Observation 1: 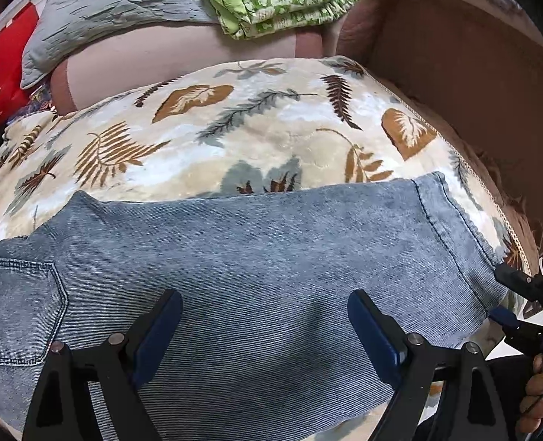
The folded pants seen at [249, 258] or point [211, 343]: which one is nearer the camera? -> Closer: point [211, 343]
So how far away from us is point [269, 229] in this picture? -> 188mm or so.
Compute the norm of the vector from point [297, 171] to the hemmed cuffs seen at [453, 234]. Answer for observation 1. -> Looks like 184mm.
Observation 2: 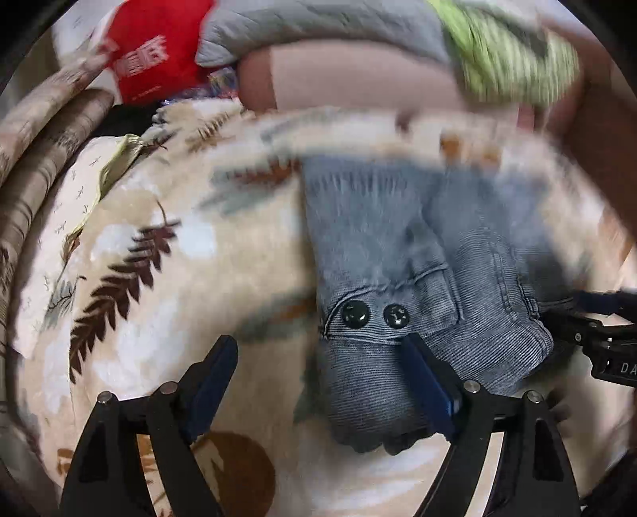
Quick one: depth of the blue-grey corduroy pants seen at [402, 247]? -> 141mm, roughly.
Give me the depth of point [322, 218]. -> Around 159mm.
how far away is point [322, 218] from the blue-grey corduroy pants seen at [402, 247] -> 55mm
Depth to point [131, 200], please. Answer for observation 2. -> Maybe 214mm.
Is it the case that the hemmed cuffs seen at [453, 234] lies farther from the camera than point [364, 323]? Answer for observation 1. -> Yes
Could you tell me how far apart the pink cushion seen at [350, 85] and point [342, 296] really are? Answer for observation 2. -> It's about 512mm.
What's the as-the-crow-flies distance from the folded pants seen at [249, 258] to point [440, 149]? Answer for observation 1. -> About 352mm, straight-line.
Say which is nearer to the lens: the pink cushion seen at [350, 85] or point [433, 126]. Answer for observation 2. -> It's point [433, 126].
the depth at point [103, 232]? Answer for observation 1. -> About 172mm.
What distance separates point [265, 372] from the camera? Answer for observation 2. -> Point [265, 372] sits about 141mm away.
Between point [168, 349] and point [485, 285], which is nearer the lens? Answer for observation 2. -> Point [485, 285] is in front.
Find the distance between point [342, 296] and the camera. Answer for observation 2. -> I'd estimate 121mm.
